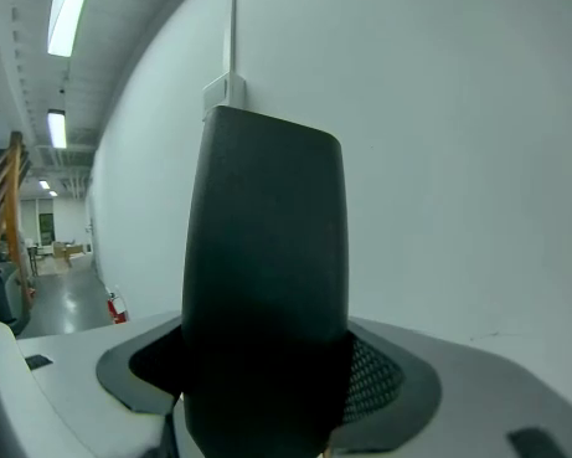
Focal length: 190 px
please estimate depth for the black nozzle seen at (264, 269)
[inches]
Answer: Looks like 2.9 inches.
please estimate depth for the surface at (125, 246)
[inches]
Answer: About 35.1 inches from the camera.
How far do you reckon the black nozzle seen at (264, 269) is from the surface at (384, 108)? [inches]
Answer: The distance is about 10.3 inches.
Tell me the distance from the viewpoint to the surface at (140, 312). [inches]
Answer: Looks like 34.4 inches.
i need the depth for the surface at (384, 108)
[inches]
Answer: Maybe 8.2 inches.
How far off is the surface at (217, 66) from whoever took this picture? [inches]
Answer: That's 13.9 inches.
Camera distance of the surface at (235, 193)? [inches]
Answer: 2.9 inches, roughly.
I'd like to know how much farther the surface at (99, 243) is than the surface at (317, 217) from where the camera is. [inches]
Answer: The gap is 57.2 inches.
